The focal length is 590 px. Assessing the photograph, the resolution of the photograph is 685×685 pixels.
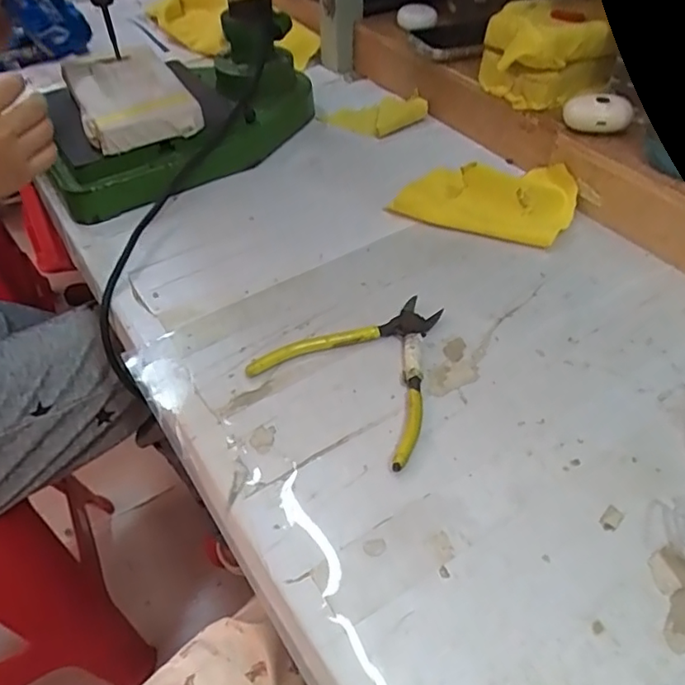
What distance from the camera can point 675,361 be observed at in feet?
1.441

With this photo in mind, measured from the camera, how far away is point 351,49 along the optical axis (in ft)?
2.740

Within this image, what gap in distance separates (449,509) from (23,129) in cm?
45.2

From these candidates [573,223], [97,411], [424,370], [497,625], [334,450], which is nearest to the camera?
[497,625]

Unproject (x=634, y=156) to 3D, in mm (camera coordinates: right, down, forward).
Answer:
(264, -168, 533)

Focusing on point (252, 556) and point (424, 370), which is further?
point (424, 370)

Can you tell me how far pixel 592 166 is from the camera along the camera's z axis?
1.816 feet

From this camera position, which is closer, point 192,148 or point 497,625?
point 497,625

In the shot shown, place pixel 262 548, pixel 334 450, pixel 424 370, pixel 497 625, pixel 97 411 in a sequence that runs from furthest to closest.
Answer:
pixel 97 411 > pixel 424 370 > pixel 334 450 > pixel 262 548 > pixel 497 625

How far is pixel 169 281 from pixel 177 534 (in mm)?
775

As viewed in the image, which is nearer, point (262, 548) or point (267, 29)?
point (262, 548)

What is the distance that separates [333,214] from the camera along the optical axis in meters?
0.577

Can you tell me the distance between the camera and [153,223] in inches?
21.93

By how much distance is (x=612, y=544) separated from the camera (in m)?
0.342

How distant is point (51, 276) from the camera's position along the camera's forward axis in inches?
64.96

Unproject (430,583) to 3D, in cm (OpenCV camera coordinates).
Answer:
(4.9, 13.4, 32.7)

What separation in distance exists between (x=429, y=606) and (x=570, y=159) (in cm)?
44.3

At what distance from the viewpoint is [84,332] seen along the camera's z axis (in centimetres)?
60.7

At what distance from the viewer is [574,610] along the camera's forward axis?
318 mm

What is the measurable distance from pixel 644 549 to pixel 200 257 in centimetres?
40.6

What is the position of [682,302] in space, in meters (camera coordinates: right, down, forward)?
(0.277, -0.033, 0.480)

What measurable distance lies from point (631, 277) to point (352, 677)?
39.3 cm

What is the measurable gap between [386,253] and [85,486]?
2.988ft
